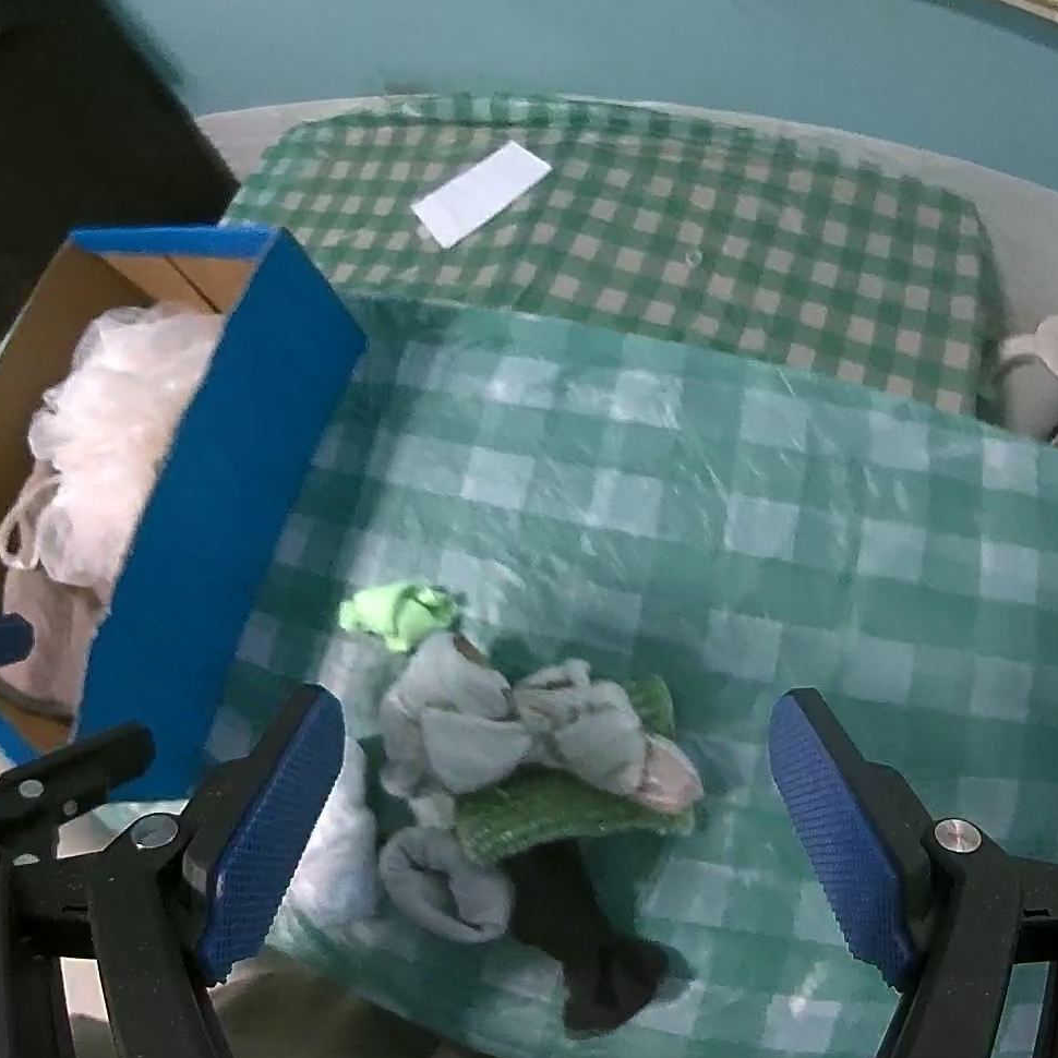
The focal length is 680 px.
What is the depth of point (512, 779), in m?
0.283
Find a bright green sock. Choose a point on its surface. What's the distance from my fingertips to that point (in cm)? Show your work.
Where the fingertips would meet: at (560, 707), depth ≈ 12.9 cm
Bright green sock: at (397, 614), depth ≈ 31.8 cm
Forward = object depth - fingertip depth = 31.8 - 12.9 = 18.9 cm
Right of the fingertips ≈ -7.7 cm
Down from the fingertips ≈ 0.8 cm
Distance = √(forward² + right² + down²) = √(18.9² + (-7.7)² + 0.8²) = 20.4 cm
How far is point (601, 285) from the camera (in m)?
0.793
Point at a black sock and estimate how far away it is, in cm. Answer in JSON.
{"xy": [599, 952], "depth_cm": 24.9}
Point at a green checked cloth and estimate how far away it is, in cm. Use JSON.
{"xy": [855, 527], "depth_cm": 31.8}
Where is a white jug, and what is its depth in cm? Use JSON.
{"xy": [1052, 369], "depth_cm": 76.1}
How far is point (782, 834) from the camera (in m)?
0.278
